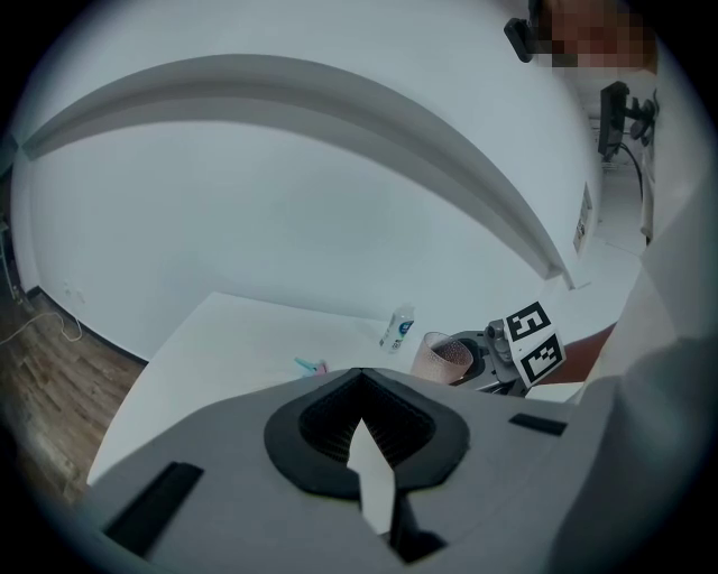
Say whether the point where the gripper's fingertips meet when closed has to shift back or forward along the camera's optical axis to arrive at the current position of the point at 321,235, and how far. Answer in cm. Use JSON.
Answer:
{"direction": "forward", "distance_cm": 43.7}

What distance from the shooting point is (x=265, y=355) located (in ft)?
1.18

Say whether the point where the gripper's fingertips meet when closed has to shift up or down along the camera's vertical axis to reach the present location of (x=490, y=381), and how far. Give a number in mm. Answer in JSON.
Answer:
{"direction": "down", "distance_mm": 68}

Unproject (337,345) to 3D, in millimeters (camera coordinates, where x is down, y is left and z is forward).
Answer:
(172, 68, 483)

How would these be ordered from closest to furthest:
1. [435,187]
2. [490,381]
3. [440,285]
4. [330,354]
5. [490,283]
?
1. [490,381]
2. [330,354]
3. [435,187]
4. [440,285]
5. [490,283]

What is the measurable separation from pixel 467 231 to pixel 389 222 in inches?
14.94

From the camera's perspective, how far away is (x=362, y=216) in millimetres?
552

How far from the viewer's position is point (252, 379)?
29.3 centimetres

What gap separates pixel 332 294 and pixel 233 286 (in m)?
0.37

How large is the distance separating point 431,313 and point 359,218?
1.853 feet

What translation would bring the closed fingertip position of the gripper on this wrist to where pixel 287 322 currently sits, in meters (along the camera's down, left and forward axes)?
(0.055, 0.235, 0.392)

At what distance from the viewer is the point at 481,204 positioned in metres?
0.63

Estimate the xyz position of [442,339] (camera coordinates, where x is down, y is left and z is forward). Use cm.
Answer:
(8.7, -13.9, 26.5)

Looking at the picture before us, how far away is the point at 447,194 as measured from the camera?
57.9cm

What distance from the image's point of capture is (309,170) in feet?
1.50

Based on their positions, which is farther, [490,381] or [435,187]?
[435,187]

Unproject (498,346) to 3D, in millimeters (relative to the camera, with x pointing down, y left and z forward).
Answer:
(84, -196, 194)

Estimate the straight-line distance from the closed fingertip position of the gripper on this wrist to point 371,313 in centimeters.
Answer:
61.0

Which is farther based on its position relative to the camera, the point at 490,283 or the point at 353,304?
the point at 490,283

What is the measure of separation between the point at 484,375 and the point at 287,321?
0.51 metres

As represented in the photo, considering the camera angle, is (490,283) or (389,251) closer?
(389,251)

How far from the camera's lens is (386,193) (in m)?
0.54

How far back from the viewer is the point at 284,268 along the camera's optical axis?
56.1 cm

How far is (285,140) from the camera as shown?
1.317ft

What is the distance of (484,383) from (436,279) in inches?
23.82

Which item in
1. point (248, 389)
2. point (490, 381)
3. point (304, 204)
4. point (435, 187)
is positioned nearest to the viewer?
point (490, 381)

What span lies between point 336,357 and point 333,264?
0.32 meters
